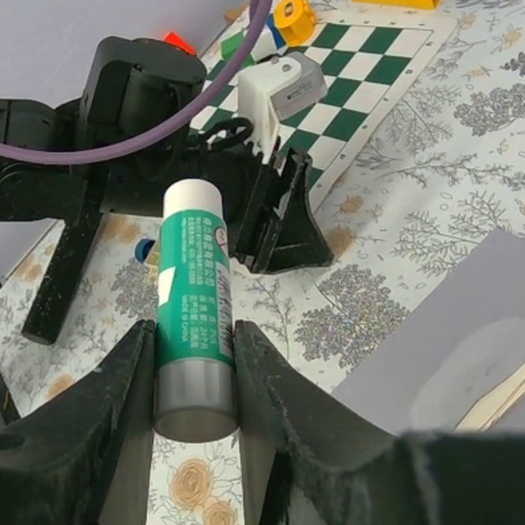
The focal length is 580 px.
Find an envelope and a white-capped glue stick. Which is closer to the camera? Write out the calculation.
Envelope: pixel (517, 309), depth ≈ 38.7 cm
White-capped glue stick: pixel (195, 409), depth ≈ 12.3 cm
Compare the depths: 12.3 < 38.7
Closer to the camera: white-capped glue stick
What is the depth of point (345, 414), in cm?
8.5
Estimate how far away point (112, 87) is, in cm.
35.2
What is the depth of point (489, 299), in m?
0.402
